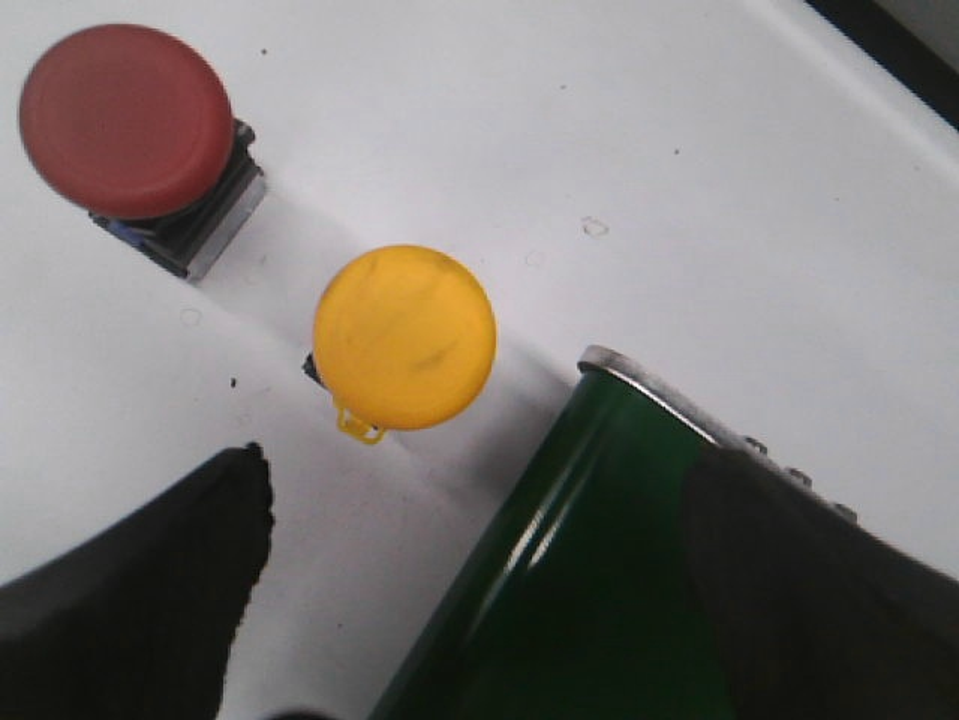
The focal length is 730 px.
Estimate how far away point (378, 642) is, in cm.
21.4
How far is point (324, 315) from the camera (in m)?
0.15
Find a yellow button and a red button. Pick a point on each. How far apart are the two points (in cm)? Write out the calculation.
Yellow button: at (405, 330), depth ≈ 15.0 cm
Red button: at (125, 111), depth ≈ 14.2 cm
Gap across the image ≈ 6.8 cm
Depth gap = 15.0 - 14.2 = 0.8 cm
Total distance = √(gap across the image² + depth gap²) = √(6.8² + 0.8²) = 6.8 cm
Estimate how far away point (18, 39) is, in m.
0.21
